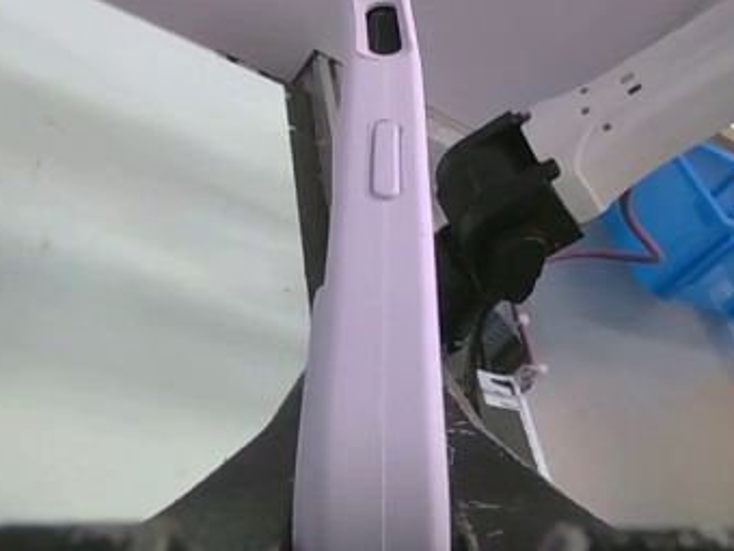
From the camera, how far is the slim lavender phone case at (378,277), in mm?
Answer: That's 87 millimetres.
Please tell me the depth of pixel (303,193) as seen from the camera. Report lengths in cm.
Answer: Its depth is about 62.3 centimetres.
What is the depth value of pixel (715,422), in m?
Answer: Looks like 0.753 metres.
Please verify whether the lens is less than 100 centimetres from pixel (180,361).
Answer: yes
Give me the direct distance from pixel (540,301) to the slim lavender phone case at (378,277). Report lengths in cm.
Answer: 65.0 centimetres or so.
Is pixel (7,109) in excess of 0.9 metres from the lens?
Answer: no
